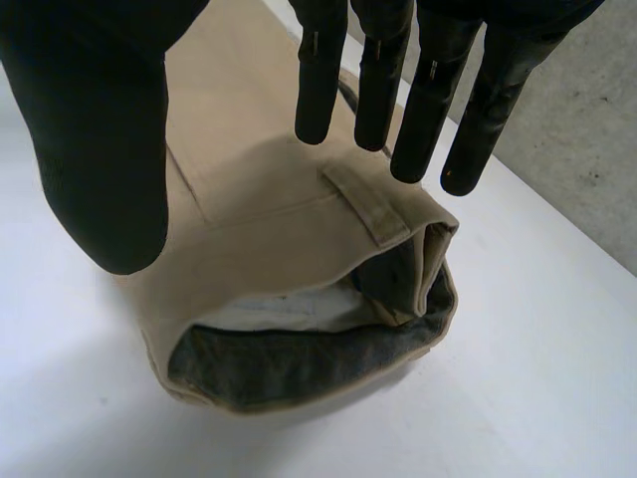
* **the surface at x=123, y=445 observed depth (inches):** 6
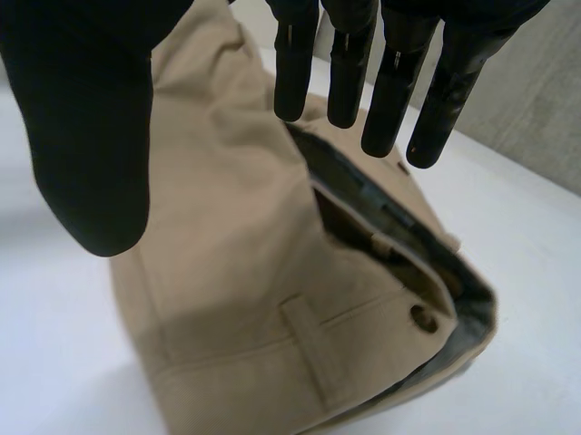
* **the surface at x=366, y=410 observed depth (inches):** 7
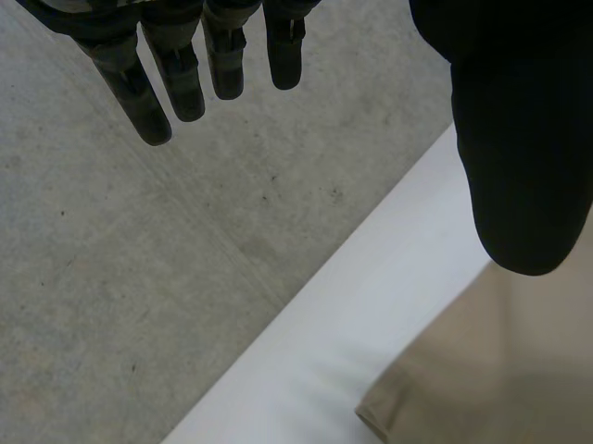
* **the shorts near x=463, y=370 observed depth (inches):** 9
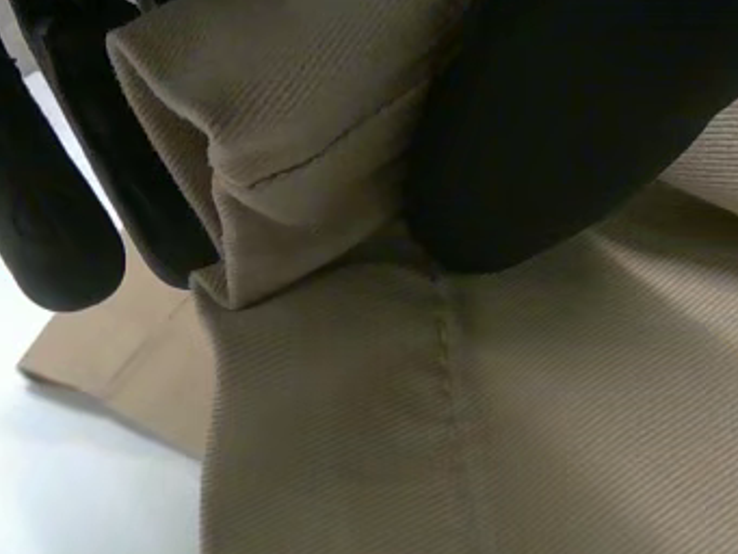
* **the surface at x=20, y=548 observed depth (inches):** 10
